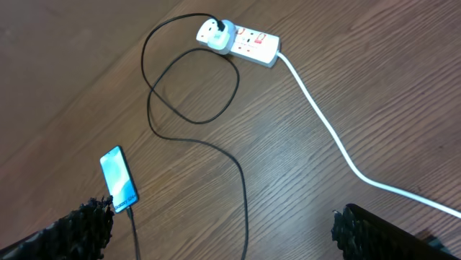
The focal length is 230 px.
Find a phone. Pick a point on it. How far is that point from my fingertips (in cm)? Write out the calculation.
Where the fingertips would meet: pixel (227, 215), depth ≈ 9.5 cm
Phone: pixel (114, 165), depth ≈ 60.2 cm
Forward = object depth - fingertip depth = 60.2 - 9.5 = 50.7 cm
Right of the fingertips ≈ -29.5 cm
Down from the fingertips ≈ 6.0 cm
Distance = √(forward² + right² + down²) = √(50.7² + (-29.5)² + 6.0²) = 59.0 cm
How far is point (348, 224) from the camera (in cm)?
9.0
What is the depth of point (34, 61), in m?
0.580
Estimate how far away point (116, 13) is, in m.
0.588
